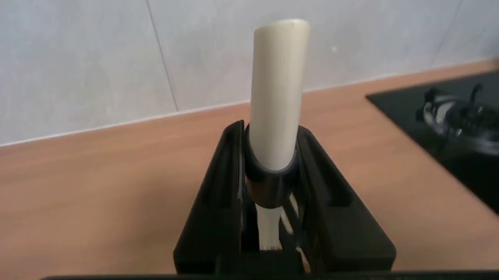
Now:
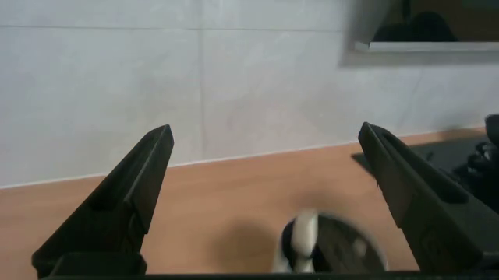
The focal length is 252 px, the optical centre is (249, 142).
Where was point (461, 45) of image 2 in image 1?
out of view
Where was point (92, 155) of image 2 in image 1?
[40, 114]
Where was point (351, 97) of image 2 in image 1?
[365, 16]
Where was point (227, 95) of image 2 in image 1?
[188, 24]
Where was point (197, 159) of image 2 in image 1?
[170, 113]
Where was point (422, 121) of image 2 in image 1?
[469, 47]
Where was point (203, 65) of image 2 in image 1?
out of view
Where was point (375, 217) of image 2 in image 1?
[390, 175]
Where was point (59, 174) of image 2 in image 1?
[9, 139]
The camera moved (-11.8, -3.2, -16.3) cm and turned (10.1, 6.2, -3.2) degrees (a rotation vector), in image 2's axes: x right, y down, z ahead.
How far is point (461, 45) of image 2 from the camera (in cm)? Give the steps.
In image 1: out of view, so can't triangulate
Depth by eye ≈ 79.4 cm
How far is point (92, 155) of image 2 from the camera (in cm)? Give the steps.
In image 1: (40, 114)
Lens distortion: too large to triangulate
Depth by eye ≈ 70.3 cm
